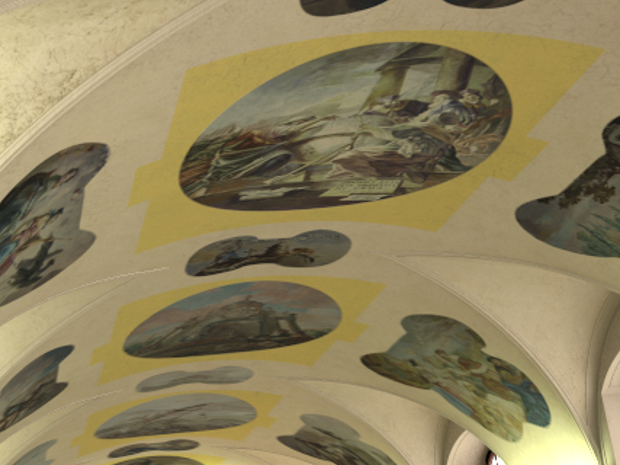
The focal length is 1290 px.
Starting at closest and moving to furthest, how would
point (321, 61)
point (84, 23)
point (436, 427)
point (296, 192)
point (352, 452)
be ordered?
point (84, 23) < point (321, 61) < point (296, 192) < point (436, 427) < point (352, 452)

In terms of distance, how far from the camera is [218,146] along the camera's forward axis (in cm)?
1439

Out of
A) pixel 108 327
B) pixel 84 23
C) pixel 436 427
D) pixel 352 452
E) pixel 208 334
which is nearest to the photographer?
pixel 84 23

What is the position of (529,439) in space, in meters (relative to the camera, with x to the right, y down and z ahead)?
(3.89, 3.69, 23.02)

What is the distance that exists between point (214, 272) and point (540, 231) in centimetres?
489

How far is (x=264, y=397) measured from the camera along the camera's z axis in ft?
91.8

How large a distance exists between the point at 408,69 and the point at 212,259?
5916 mm

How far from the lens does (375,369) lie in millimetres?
24518

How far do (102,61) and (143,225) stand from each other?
5.08m

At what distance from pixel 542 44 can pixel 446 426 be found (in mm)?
16156

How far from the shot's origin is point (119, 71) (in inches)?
448

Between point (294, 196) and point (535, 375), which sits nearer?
point (294, 196)

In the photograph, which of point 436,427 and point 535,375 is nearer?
point 535,375

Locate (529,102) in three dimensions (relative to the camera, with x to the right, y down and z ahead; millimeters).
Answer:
(2370, -1398, 14372)

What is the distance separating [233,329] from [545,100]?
9.80 metres

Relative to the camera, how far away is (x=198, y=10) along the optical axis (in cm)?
1108

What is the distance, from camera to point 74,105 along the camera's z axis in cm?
1142

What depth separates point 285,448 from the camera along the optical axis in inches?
1268

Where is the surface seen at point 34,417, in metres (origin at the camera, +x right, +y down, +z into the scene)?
(-5.14, 3.44, 23.55)

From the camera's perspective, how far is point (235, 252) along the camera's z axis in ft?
60.7

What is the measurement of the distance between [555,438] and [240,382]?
24.0 ft

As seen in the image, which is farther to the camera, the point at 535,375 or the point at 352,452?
the point at 352,452

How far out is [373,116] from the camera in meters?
14.7
